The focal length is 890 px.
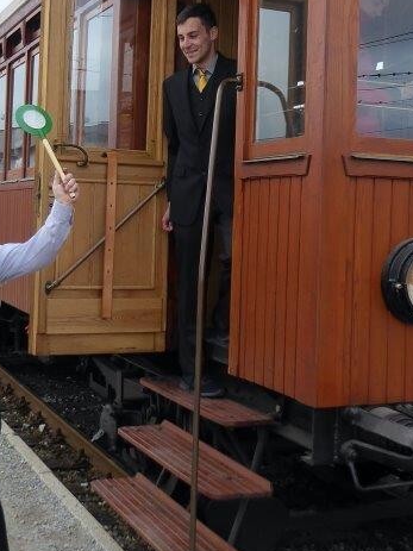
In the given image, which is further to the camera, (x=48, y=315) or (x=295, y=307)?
(x=48, y=315)

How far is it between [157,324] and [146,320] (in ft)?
0.22

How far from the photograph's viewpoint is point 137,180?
5.05m

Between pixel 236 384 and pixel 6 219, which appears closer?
pixel 236 384

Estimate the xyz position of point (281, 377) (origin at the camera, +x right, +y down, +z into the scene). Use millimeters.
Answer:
(293, 399, 3595)

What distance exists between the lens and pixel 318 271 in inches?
131

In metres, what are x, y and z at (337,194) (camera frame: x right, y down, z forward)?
(0.48, -0.30, 3.32)

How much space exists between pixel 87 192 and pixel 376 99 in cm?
195

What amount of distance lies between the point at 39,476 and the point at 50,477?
0.08 m

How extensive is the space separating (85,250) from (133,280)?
1.11 ft

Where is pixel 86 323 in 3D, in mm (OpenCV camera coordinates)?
(-658, 256, 4868)

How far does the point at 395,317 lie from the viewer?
3425mm

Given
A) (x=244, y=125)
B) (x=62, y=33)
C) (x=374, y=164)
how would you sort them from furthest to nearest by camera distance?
1. (x=62, y=33)
2. (x=244, y=125)
3. (x=374, y=164)

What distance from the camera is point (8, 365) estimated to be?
8818 mm

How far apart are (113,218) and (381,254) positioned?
6.39 feet

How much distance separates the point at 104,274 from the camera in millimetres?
4924

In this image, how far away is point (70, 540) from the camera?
14.1 ft

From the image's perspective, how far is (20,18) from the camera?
6425mm

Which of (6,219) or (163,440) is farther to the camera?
(6,219)

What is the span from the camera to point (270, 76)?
381cm

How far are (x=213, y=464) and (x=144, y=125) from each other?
83.1 inches

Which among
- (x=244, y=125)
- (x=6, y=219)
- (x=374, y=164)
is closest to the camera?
(x=374, y=164)

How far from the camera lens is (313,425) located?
3532 millimetres
